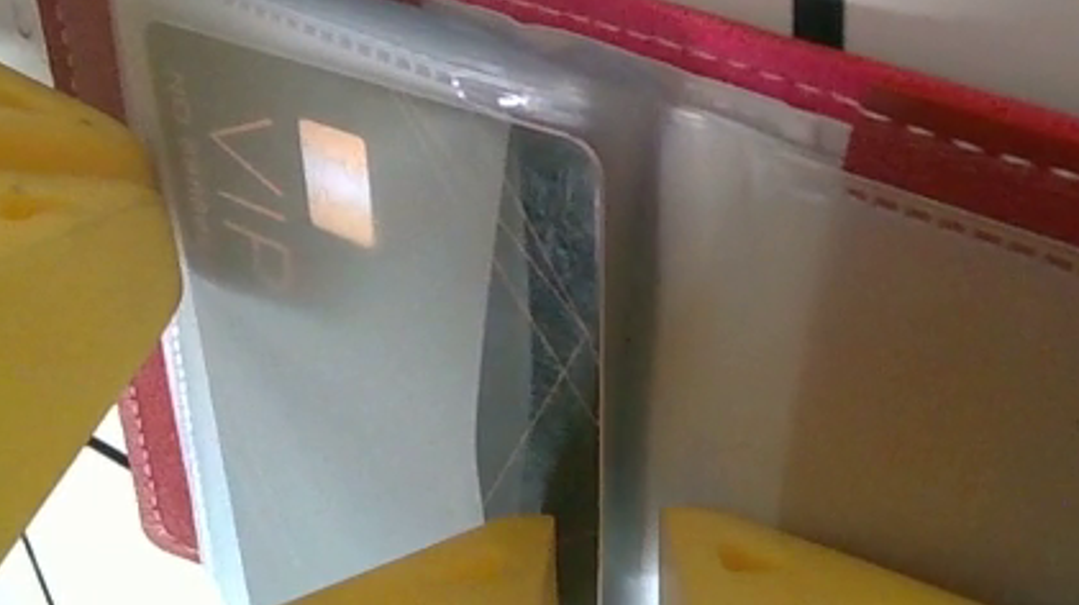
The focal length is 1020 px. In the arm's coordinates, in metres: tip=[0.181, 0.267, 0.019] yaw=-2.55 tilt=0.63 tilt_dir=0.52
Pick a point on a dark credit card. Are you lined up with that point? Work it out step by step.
Dark credit card: at (385, 283)
Going straight down, the gripper lands at: (611, 564)
Gap right in the picture ≈ -0.025 m
Gap up in the picture ≈ 0.023 m
Picture right, in the arm's axes = (cos(yaw), sin(yaw)) = (cos(-2.55), sin(-2.55)) = (-0.830, -0.558)
Picture up, in the arm's axes = (-sin(yaw), cos(yaw)) = (0.558, -0.830)
Move = gap right × picture right + gap up × picture up = -0.025 × (-0.830, -0.558) + 0.023 × (0.558, -0.830) = (0.034, -0.005) m
Target = tip + move = (0.181, 0.267) + (0.034, -0.005) = (0.215, 0.262) m
Length of the move = √(0.034² + (-0.005)²) = 0.034 m
Lined up (within 0.02 m)? 0.034 ≥ 0.02, so no
